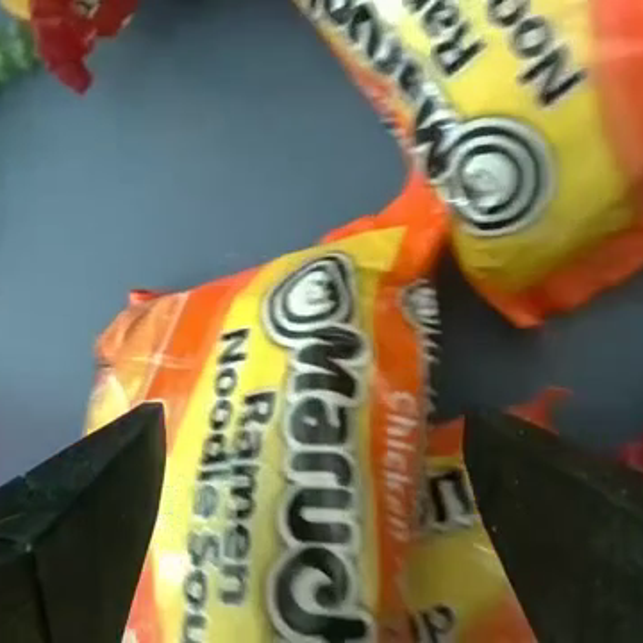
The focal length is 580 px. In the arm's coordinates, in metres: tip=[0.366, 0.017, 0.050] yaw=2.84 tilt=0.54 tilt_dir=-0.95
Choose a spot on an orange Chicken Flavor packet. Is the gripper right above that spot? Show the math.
Orange Chicken Flavor packet: at (281, 356)
Where the gripper would land: (317, 428)
Offset right in the image ≈ -0.007 m
Offset up in the image ≈ 0.013 m
Image right, in the arm's axes = (cos(yaw), sin(yaw)) = (cos(2.84), sin(2.84)) = (-0.955, 0.297)
Image up, in the arm's axes = (-sin(yaw), cos(yaw)) = (-0.297, -0.955)
Move = offset right * image right + offset up * image up = -0.007 * (-0.955, 0.297) + 0.013 * (-0.297, -0.955) = (0.003, -0.014) m
Target = tip + move = (0.366, 0.017) + (0.003, -0.014) = (0.369, 0.003) m
Distance to move = sqrt(0.003^2 + (-0.014)^2) = 0.014 m
Lined up (within 0.02 m)? 0.014 < 0.02, so yes
